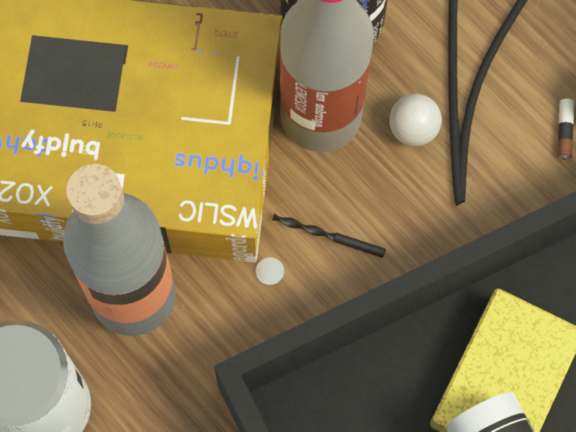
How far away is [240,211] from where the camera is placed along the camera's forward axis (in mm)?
975

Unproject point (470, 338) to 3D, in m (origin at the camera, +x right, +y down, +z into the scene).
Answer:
(0.127, 0.085, 1.009)

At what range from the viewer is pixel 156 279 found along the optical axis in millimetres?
917

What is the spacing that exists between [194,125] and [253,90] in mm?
48

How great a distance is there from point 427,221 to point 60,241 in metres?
0.26

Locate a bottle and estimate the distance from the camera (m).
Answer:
[117, 253], 0.856 m

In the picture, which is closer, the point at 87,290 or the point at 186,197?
the point at 87,290

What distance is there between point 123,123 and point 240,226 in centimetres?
11.0

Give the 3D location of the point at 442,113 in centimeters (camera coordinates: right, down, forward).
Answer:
(11.4, -7.5, 106.4)

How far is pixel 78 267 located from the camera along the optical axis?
0.88 m

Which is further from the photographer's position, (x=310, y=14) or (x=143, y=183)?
(x=143, y=183)

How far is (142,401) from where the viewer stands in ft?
3.27

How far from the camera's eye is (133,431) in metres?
0.99

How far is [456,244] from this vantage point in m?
1.03

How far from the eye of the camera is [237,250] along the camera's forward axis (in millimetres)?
1002

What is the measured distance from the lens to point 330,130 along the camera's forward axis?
1013 mm

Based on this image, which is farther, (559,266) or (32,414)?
(559,266)

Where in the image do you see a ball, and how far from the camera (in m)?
[415,119], 1.023 m

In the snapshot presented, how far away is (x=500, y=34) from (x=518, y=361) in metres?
0.25
